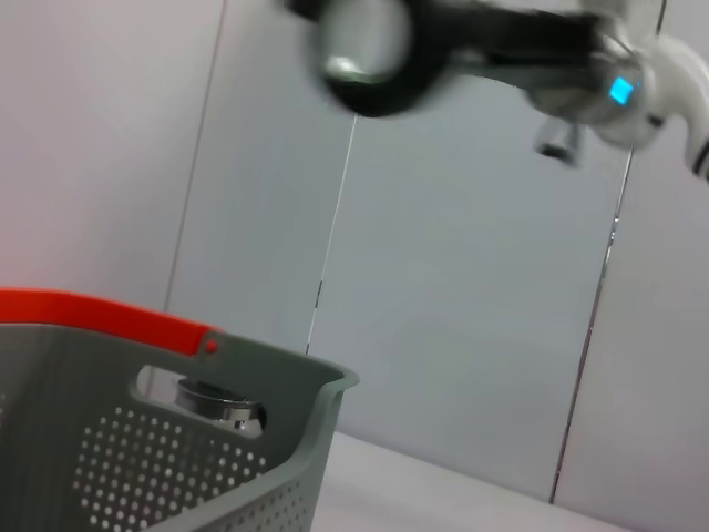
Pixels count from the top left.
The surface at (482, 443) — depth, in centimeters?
Approx. 94.4 centimeters
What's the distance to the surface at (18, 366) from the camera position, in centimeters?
Approx. 47.6 centimeters
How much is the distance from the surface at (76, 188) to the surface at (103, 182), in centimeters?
Approx. 3.0 centimeters
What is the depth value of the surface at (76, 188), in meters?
Approx. 0.536 meters
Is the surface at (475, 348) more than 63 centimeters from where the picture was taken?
Yes
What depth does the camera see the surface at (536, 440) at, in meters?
Approx. 0.920 meters
